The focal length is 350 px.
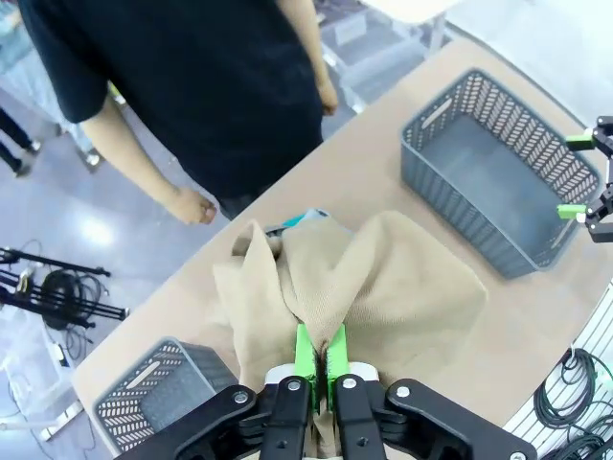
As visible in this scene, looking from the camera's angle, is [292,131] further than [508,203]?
Yes

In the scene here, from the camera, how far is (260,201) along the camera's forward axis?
0.627 m

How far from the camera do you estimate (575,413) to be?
50.9 centimetres

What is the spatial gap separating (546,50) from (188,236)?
201.4cm

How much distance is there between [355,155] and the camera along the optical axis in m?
0.622

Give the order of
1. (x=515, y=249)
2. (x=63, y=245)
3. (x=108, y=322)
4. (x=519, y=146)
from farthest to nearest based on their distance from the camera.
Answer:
(x=63, y=245) → (x=108, y=322) → (x=519, y=146) → (x=515, y=249)

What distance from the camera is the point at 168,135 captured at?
0.556 meters

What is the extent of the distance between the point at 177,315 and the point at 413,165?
0.477 meters

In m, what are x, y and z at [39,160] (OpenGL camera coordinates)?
(-1.984, 0.532, -2.013)

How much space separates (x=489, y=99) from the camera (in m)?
0.523

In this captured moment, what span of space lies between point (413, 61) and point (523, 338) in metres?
1.557

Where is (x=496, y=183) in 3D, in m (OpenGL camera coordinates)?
(0.343, 0.087, -0.557)

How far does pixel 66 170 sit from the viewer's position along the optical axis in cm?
190.9

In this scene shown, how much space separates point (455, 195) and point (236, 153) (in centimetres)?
39.0

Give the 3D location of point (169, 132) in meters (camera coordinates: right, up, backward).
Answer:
(-0.234, 0.170, -0.548)

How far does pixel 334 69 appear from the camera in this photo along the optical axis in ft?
5.431

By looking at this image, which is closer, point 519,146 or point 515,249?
point 515,249

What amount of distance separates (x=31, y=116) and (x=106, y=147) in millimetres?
2809

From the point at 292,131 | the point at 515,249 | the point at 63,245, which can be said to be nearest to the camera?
the point at 515,249

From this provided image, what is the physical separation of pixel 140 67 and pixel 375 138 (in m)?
0.425

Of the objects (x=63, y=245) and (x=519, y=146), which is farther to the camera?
(x=63, y=245)

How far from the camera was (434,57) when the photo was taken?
66.2cm

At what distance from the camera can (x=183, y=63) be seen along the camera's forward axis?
429 mm
